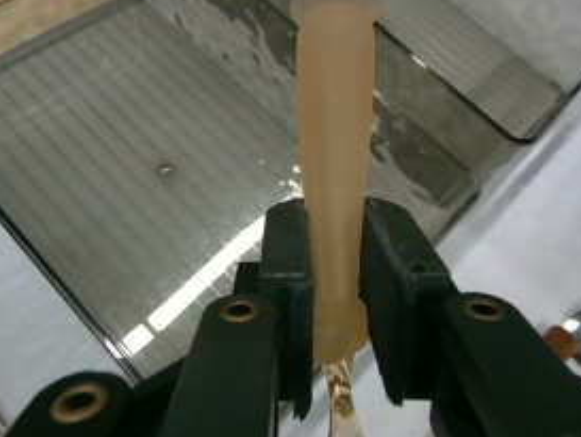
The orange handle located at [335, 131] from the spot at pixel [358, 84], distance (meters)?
I get 0.009m.
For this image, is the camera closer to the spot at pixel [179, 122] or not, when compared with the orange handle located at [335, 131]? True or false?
False
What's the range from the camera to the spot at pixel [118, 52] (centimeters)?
The spot at pixel [118, 52] sits about 29.0cm away.
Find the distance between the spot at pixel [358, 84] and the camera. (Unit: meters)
The camera is 0.079m from the spot at pixel [358, 84].
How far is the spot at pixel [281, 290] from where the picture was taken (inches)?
It's roughly 2.9in from the lens.
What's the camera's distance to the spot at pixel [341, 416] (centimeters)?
9.3cm or so.
